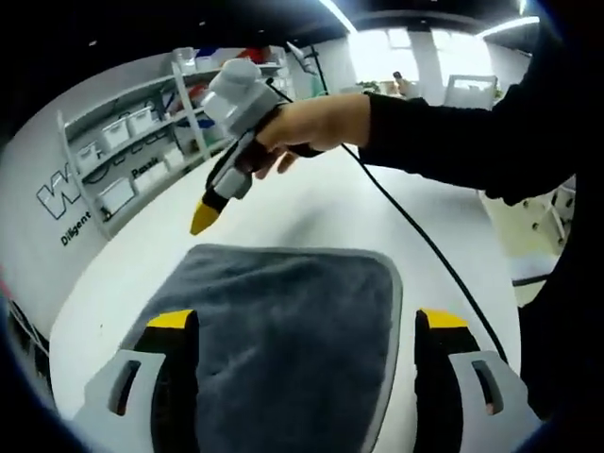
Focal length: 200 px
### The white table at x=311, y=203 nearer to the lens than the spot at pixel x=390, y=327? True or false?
false

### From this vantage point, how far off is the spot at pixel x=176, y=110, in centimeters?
approximately 208.7 cm

